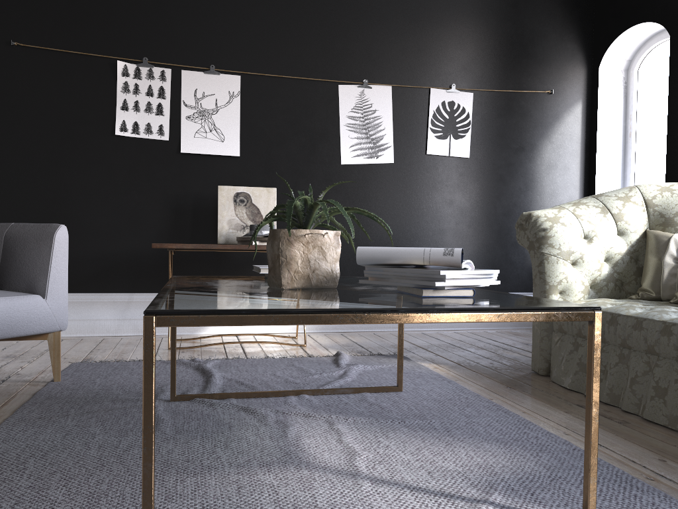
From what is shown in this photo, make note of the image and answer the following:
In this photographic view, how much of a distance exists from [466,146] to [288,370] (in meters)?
2.83

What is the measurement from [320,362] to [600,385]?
5.14ft

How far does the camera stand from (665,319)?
8.16 feet

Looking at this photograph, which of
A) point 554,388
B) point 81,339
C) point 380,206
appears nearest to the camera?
point 554,388

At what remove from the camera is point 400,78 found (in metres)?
5.01

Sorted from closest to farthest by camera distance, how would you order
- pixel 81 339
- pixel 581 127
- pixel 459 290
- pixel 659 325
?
pixel 459 290, pixel 659 325, pixel 81 339, pixel 581 127

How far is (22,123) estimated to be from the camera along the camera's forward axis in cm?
433

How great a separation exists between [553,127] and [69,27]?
4.13 m

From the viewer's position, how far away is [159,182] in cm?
457

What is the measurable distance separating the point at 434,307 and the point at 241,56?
3885 millimetres

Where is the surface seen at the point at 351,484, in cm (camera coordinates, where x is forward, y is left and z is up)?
(173, -4, -64)

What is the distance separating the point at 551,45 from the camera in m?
5.34

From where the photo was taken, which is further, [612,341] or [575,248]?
[575,248]

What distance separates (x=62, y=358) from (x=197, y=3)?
2.87m

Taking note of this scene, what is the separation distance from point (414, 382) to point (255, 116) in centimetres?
267

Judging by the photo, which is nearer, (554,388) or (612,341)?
(612,341)

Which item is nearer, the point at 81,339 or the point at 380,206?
the point at 81,339

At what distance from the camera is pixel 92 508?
1.54 m

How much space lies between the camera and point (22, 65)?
4317 mm

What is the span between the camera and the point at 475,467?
6.17 feet

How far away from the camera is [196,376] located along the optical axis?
10.3 ft

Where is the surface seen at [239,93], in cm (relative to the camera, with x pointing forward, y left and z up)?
(469, 80, 138)

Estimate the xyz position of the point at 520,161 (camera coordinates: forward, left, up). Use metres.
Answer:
(5.30, -1.64, 0.95)
